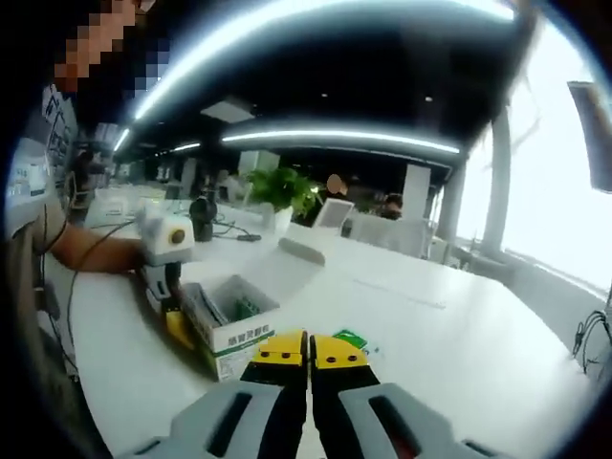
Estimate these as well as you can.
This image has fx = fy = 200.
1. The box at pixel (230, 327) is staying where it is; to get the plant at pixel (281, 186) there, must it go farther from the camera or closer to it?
closer
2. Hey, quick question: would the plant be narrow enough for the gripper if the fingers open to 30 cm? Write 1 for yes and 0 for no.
1
